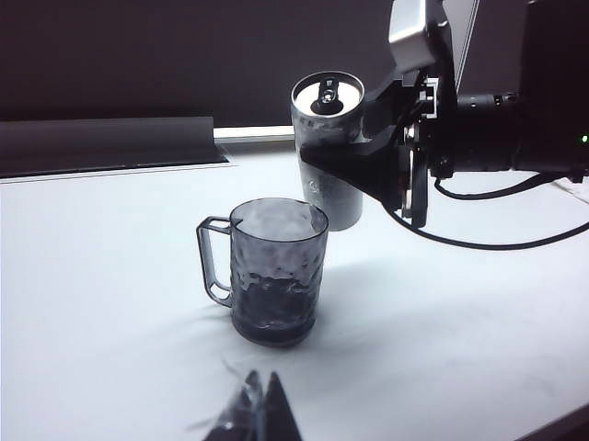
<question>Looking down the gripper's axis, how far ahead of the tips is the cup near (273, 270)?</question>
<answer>7.1 in</answer>
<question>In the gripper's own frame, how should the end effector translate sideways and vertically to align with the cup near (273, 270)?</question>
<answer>left by 0.5 in, down by 3.8 in</answer>
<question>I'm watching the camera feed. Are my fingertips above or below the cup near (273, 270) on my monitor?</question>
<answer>below</answer>
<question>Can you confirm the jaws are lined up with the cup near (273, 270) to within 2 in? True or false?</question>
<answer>false</answer>
